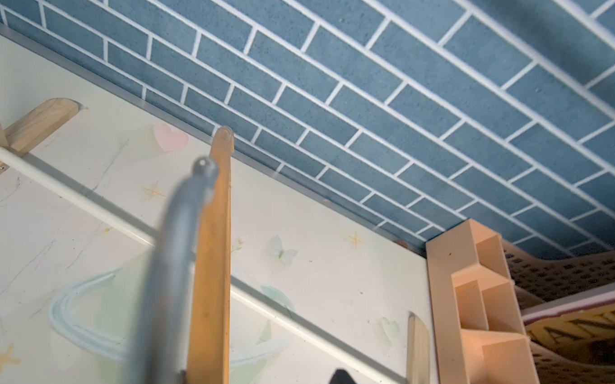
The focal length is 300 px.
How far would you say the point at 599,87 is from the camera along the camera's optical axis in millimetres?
381

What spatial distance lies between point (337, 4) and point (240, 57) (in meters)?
0.131

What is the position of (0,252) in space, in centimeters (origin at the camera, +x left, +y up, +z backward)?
(30.7, -5.6, -25.4)

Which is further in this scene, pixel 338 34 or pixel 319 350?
pixel 319 350

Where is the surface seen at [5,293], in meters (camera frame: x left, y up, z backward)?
(0.289, -0.091, -0.242)

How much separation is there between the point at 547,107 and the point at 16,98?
638 millimetres

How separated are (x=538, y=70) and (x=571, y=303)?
28.7 cm

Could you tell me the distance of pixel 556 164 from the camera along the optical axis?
458mm

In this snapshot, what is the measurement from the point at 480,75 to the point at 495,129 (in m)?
0.081

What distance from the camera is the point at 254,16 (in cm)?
35.2

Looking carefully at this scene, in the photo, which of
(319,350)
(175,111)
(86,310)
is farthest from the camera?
(175,111)

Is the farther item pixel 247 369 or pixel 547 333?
pixel 547 333

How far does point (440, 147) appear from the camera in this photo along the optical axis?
0.459 m

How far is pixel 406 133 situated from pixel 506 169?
14.8 cm

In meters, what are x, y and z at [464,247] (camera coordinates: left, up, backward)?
(-0.243, -0.085, -0.530)

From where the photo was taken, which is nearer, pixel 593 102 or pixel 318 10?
pixel 318 10

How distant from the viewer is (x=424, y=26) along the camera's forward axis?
343 mm

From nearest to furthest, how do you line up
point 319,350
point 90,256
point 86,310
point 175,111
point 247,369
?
1. point 86,310
2. point 90,256
3. point 247,369
4. point 319,350
5. point 175,111

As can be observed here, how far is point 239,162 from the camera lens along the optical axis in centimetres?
47.2

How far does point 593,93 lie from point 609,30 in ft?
0.212

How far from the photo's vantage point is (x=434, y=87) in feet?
1.299

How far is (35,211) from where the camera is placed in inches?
11.35

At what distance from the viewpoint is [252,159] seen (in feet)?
1.680
